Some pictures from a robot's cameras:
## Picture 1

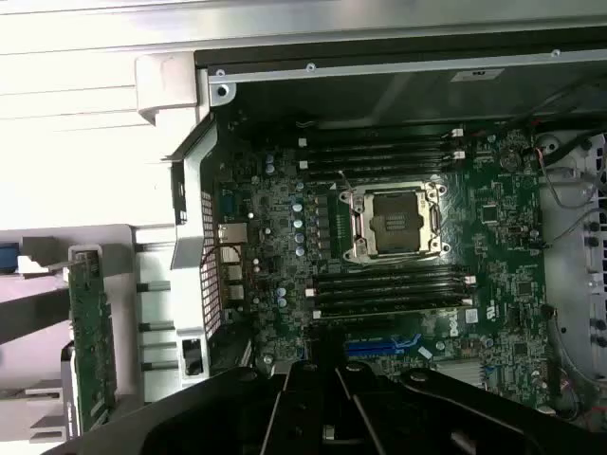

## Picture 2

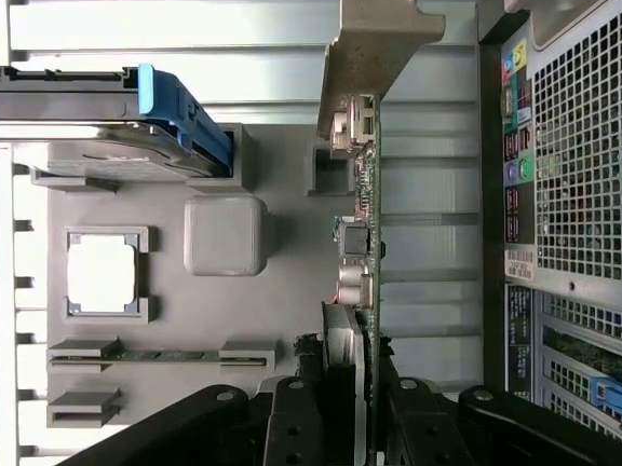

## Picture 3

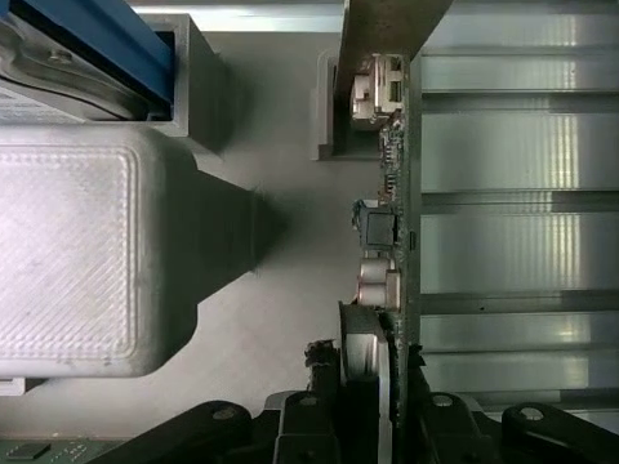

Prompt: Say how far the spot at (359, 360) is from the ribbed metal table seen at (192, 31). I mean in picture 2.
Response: 27.0 centimeters

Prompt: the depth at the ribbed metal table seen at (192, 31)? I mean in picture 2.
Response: 29.9 centimeters

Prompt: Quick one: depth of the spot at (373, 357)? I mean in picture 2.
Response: 12.1 centimeters

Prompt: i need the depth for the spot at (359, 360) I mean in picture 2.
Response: 12.2 centimeters

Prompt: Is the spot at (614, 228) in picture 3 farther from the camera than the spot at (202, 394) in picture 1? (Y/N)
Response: Y

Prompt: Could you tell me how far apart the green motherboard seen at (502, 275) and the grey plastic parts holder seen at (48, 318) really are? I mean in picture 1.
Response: 41.9 centimeters

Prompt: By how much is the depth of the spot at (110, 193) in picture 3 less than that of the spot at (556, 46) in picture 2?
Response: 16.2 centimeters

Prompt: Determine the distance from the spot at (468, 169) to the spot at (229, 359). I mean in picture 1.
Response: 27.4 centimeters

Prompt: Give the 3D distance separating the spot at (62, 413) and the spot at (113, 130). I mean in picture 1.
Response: 28.2 centimeters

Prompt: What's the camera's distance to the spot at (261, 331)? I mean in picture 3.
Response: 19.7 centimeters

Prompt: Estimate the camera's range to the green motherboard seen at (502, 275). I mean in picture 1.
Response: 35.7 centimeters

